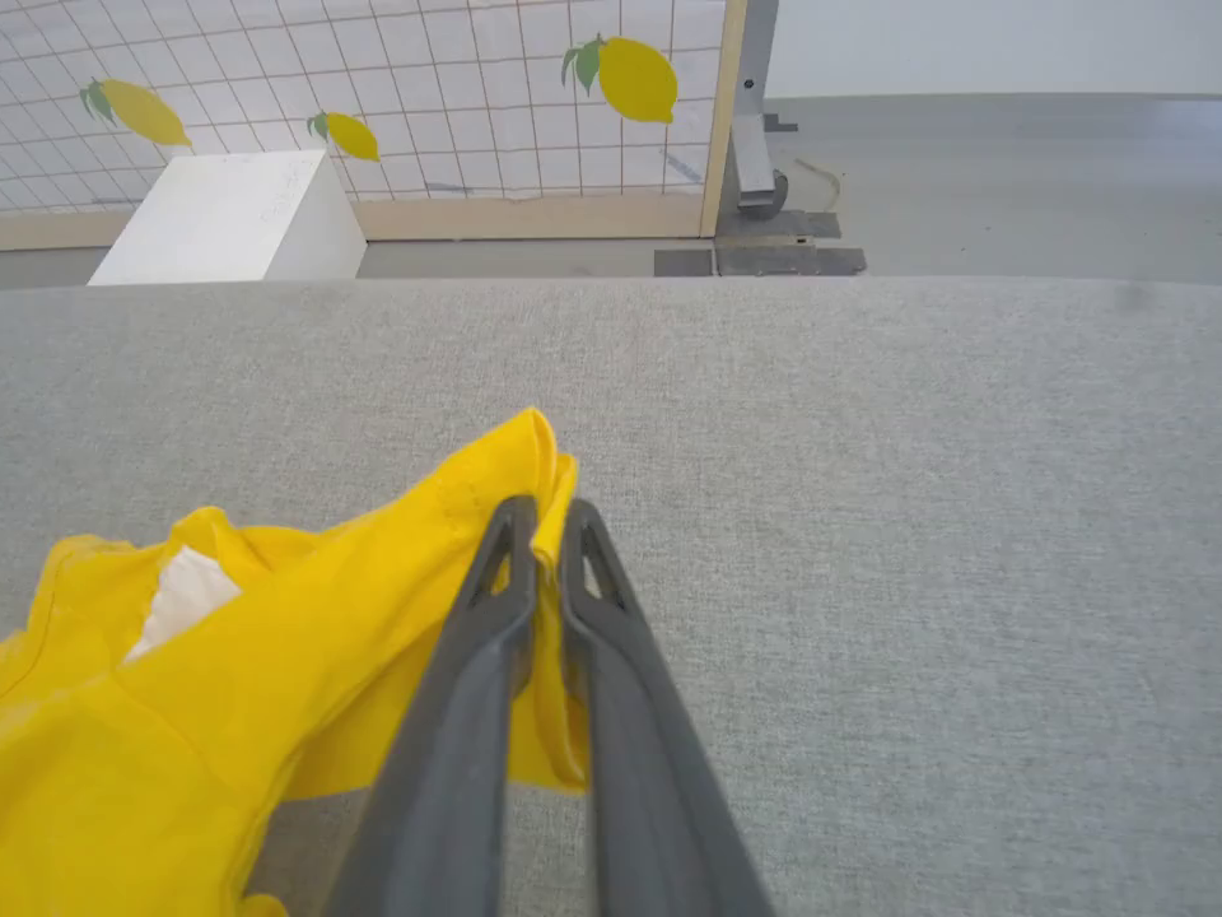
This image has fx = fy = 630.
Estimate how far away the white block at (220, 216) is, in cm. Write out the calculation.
Real size ≈ 26.5 cm
Edges: (130, 219), (352, 213)
Size in the image = √((352 − 130)² + (219 − 213)²) = 222 px
Distance from the camera = focal length × real size / size in the image = 630 × 26.5 / 222 = 75.2 cm
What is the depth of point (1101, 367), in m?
0.236
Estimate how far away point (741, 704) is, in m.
0.178
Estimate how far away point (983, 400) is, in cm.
23.0
